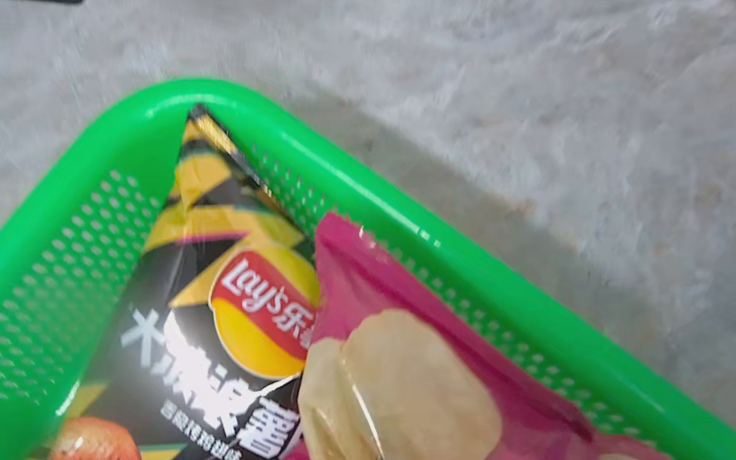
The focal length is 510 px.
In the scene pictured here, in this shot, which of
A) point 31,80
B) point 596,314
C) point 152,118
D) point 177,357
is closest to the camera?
point 177,357

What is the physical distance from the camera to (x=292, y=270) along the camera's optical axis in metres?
0.229

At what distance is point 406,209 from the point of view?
231mm

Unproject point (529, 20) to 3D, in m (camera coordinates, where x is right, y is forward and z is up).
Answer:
(0.107, 0.370, 0.134)

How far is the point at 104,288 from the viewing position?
27.8cm

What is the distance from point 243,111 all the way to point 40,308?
0.146 metres

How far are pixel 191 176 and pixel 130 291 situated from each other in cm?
6.0

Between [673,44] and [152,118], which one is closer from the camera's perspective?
[152,118]

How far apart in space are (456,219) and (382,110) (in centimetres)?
8.5

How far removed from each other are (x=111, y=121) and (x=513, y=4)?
28.1cm

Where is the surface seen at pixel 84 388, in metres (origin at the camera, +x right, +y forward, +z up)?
(-0.137, 0.224, -0.071)

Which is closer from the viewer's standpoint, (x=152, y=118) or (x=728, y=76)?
(x=152, y=118)

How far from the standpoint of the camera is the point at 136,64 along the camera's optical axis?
357mm

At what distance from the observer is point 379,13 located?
0.371 metres

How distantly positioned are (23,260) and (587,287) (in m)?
0.313

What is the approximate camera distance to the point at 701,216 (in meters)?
0.338

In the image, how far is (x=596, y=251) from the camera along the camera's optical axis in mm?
331

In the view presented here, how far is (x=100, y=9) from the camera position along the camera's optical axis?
0.369 metres

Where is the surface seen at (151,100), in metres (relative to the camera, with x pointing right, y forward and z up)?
(-0.110, 0.241, 0.061)

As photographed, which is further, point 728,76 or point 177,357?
point 728,76

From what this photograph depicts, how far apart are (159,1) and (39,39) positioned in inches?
3.89

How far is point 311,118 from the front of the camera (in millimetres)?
348

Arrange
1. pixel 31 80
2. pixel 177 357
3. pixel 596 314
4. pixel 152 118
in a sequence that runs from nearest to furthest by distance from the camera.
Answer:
pixel 177 357
pixel 152 118
pixel 596 314
pixel 31 80
